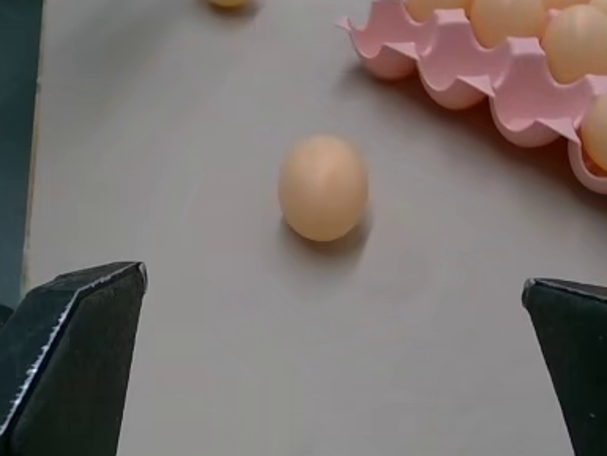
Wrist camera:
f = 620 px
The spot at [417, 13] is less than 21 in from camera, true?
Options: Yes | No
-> Yes
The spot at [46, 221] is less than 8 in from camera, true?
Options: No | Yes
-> No
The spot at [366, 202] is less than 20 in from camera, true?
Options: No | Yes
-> Yes
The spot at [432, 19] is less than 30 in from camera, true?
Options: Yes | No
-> Yes
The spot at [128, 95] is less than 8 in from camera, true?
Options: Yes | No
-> No
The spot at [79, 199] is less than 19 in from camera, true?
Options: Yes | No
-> Yes
